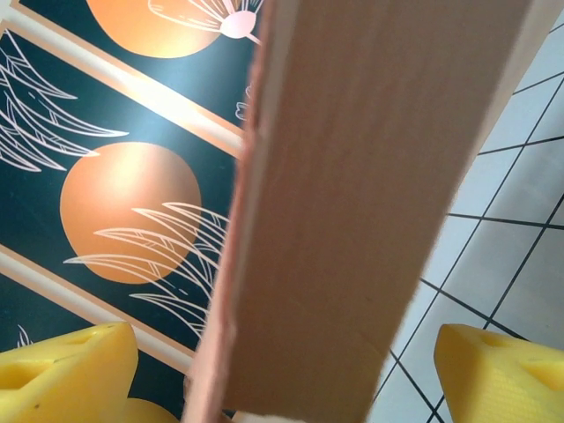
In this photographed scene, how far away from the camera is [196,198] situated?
1.805ft

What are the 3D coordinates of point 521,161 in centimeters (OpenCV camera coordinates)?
(27.8, -6.0, 39.8)

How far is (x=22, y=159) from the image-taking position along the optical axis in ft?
1.784

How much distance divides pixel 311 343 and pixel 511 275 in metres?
0.318

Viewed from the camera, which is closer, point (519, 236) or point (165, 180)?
point (519, 236)

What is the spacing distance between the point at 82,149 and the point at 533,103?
0.642 metres

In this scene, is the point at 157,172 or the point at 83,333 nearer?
the point at 83,333

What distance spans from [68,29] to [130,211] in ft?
0.965

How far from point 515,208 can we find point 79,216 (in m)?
0.598

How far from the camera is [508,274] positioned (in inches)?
12.81

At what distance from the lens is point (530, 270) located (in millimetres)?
305

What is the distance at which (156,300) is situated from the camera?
22.09 inches

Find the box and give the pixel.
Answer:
[352,194]

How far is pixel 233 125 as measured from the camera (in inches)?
21.35

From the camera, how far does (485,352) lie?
74mm

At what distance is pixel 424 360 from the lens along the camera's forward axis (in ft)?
1.232

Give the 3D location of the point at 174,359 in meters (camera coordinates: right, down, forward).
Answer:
(-0.174, 0.240, 0.567)

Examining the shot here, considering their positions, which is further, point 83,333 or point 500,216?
point 500,216
